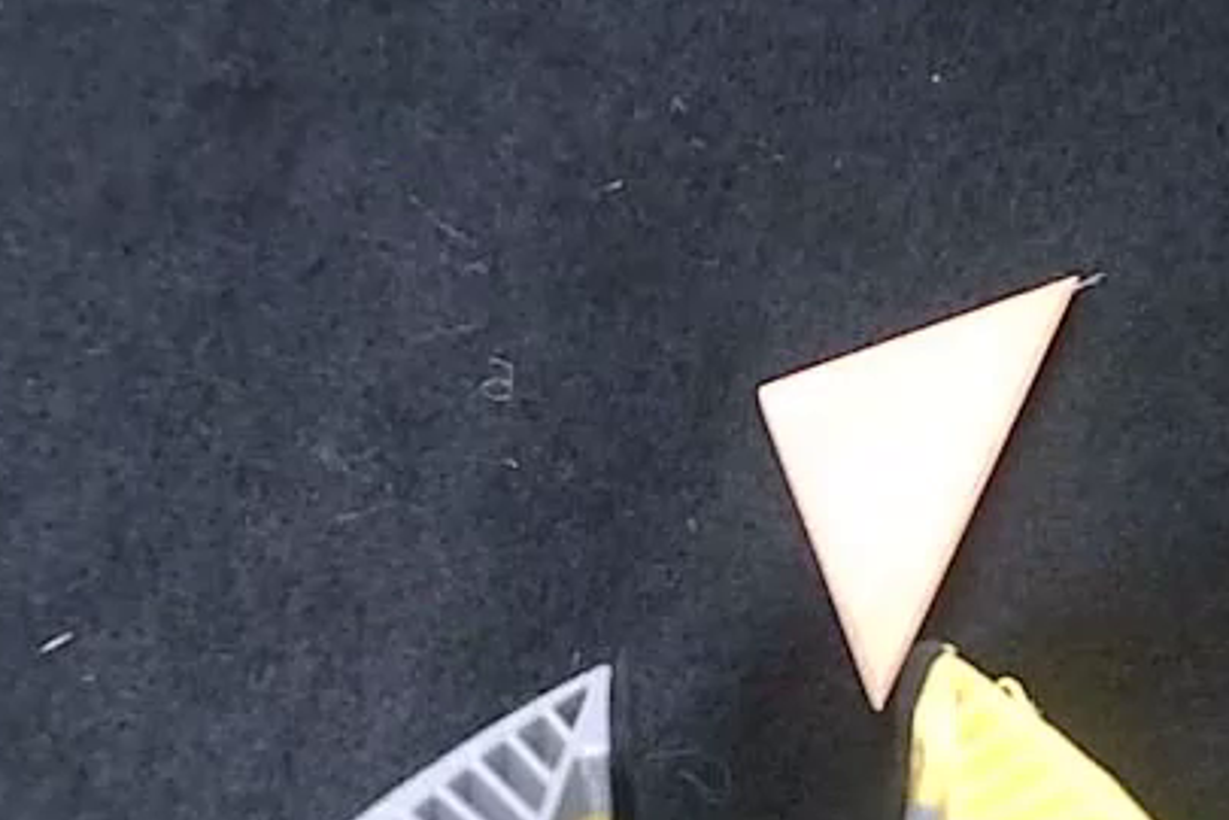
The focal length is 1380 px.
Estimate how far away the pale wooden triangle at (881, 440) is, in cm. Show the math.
Actual size: about 2.6 cm
Opposite edges: (765, 383), (983, 491)
Apparent size = sqrt((983 - 765)^2 + (491 - 383)^2) = 243 px
Depth = focal length * actual size / apparent size = 1380 * 2.6 / 243 = 14.8 cm
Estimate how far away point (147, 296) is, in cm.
15.2
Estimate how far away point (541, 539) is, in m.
0.150
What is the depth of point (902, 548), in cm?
15.0
